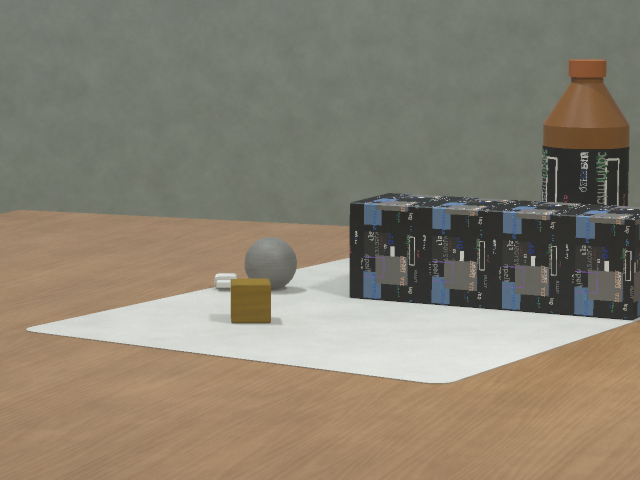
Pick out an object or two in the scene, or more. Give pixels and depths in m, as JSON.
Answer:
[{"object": "box", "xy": [497, 254], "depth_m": 1.502}, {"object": "ball", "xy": [271, 261], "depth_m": 1.573}]

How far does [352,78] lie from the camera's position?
4998 mm

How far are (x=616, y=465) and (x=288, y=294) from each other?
55.6cm

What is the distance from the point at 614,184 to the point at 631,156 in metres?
3.374

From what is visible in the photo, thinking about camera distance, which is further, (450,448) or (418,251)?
(418,251)

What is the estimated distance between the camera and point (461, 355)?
52.51 inches

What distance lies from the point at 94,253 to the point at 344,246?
0.219m

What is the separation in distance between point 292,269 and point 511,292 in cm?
17.8

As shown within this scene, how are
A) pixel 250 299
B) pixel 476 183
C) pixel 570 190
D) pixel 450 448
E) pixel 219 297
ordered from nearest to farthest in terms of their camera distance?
pixel 450 448 < pixel 250 299 < pixel 219 297 < pixel 570 190 < pixel 476 183

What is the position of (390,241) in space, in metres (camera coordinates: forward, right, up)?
(1.537, 0.051, -0.001)

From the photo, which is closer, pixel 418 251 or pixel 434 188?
pixel 418 251

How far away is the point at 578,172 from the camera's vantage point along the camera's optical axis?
5.447ft

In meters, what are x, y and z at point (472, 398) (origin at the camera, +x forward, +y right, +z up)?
(1.208, 0.087, -0.091)

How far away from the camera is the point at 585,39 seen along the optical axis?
16.292 feet

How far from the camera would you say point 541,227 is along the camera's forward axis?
1485 mm

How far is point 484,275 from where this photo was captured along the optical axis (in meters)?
1.508

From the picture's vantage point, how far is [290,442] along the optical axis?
3.597 ft

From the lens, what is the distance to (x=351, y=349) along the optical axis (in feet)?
4.439
